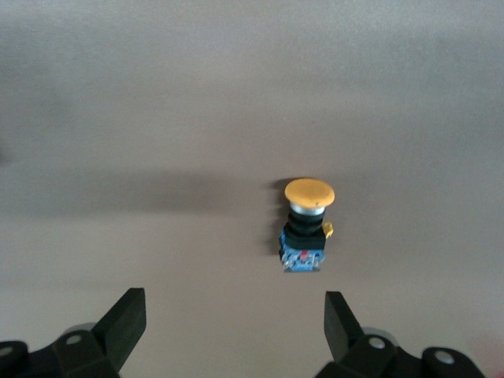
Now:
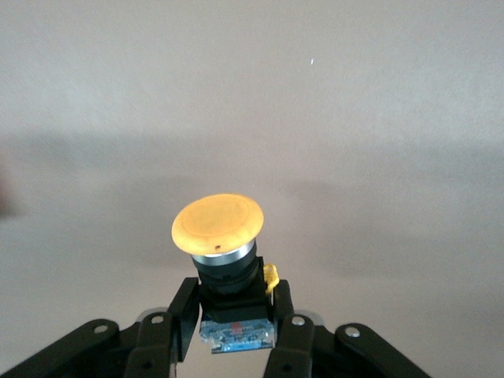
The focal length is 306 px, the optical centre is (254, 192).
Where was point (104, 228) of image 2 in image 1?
[114, 174]
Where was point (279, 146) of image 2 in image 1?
[316, 73]
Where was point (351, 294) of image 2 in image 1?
[375, 225]
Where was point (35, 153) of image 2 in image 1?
[12, 86]
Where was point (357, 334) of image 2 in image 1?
on the gripper
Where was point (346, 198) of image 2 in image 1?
[382, 131]
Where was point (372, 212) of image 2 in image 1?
[407, 145]
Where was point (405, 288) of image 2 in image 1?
[426, 217]
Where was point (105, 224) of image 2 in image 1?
[115, 169]
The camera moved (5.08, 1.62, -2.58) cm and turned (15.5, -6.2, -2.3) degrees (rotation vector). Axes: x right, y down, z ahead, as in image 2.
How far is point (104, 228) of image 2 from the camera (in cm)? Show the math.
Match in image 1: (114, 174)
Lens distortion: small
Corrected for the turn = (114, 174) rotated by (-15.5, 6.2, 2.3) degrees = (149, 252)
Parallax in x = 149 - 104 = 45 px
Pixels from centre = 149 - 254 = -105 px
Depth = (focal length × move right - pixels from centre × move ahead) / parallax = (306 × 5.08 - (-105) × (-2.58)) / 45 = (1554.48 - 270.9) / 45 = 1283.58 / 45 = 28.5 cm
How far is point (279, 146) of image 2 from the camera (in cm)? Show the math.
Match in image 1: (316, 73)
Lens distortion: small
Corrected for the turn = (316, 73) rotated by (-15.5, 6.2, 2.3) degrees = (349, 162)
Parallax in x = 349 - 279 = 70 px
Pixels from centre = 349 - 254 = 95 px
Depth = (focal length × move right - pixels from centre × move ahead) / parallax = (306 × 5.08 - 95 × (-2.58)) / 70 = (1554.48 - (-245.1)) / 70 = 1799.58 / 70 = 25.7 cm
